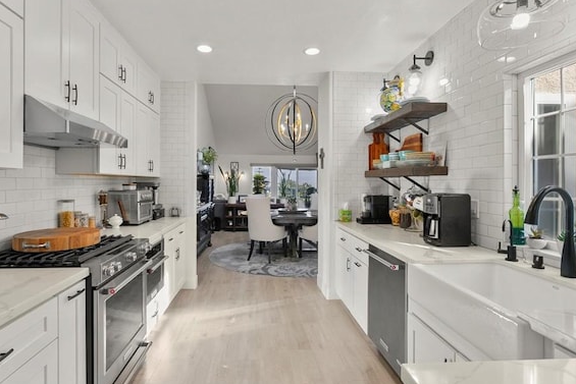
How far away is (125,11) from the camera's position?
2338 mm

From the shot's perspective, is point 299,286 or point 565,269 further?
point 299,286

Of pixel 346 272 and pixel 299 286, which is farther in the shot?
pixel 299 286

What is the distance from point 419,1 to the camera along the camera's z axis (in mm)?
2288

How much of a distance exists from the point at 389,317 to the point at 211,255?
13.6 feet

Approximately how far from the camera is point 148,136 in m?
3.44

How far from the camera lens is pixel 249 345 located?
2632 millimetres

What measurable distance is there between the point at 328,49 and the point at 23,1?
225 cm

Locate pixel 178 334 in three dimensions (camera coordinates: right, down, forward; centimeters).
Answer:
(-92, 120, 281)

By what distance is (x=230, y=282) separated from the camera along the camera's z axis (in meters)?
4.27

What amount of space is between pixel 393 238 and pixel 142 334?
1920 millimetres

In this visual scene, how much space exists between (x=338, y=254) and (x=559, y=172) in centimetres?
204

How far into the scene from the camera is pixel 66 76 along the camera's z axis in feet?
6.35

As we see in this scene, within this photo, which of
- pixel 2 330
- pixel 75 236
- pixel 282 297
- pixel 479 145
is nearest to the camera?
pixel 2 330

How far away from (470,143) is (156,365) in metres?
2.69

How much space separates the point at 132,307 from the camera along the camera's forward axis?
210cm

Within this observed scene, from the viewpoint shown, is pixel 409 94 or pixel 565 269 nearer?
pixel 565 269

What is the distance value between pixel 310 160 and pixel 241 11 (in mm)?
7384

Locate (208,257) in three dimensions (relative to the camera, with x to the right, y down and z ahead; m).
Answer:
(-1.36, 1.11, 5.69)

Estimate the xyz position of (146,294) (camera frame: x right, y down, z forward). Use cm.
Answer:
(-102, 74, 238)

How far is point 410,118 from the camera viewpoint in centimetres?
293

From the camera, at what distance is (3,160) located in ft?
4.68

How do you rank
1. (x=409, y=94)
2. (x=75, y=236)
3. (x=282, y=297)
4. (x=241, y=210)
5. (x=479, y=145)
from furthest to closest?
1. (x=241, y=210)
2. (x=282, y=297)
3. (x=409, y=94)
4. (x=479, y=145)
5. (x=75, y=236)
